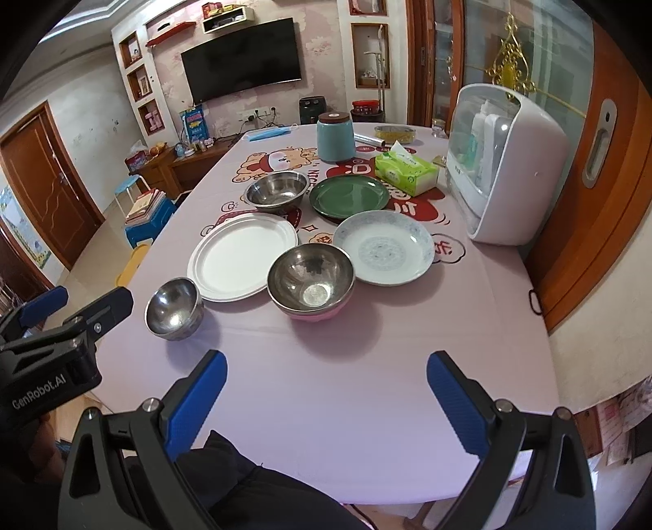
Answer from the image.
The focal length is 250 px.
The camera is separated from pixel x=383, y=381 by 30.2 cm.
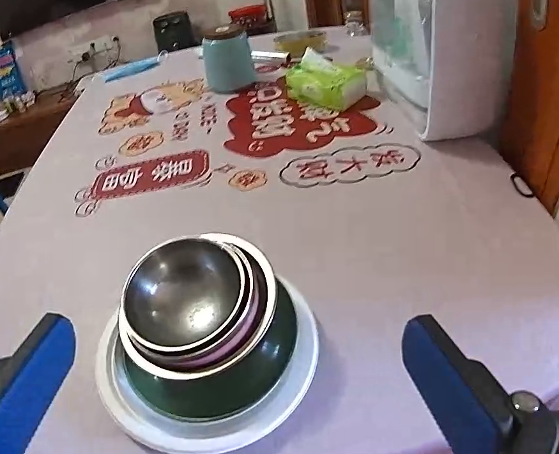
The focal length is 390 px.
The camera is separated from pixel x=241, y=286 by 31.3 cm.
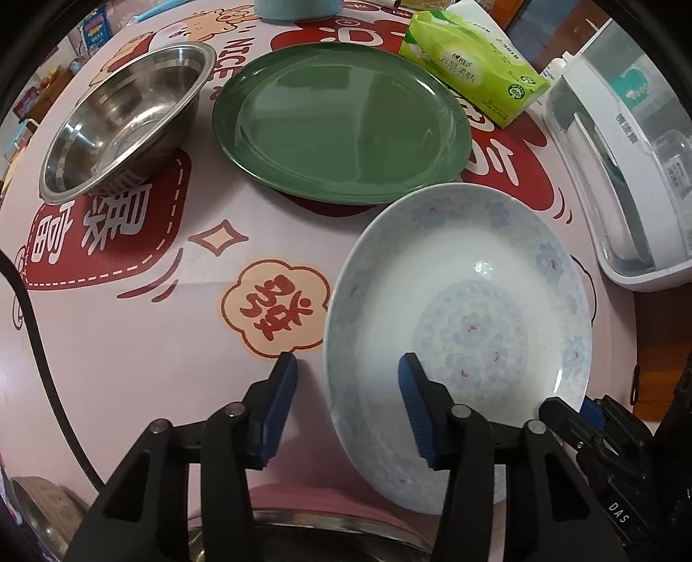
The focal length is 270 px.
The camera is separated from pixel x=439, y=439 by 6.5 cm.
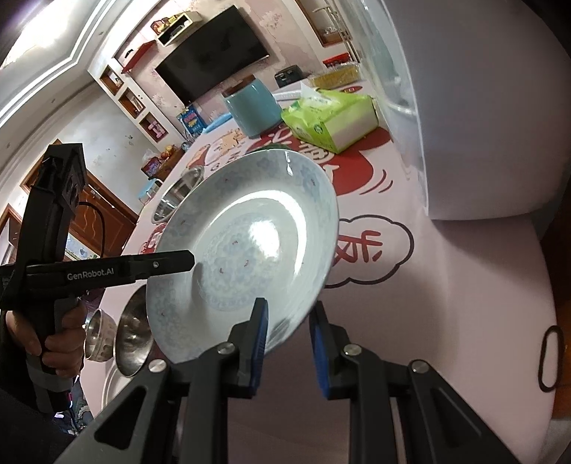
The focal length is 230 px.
The camera is separated from pixel x=351, y=147 by 30.9 cm.
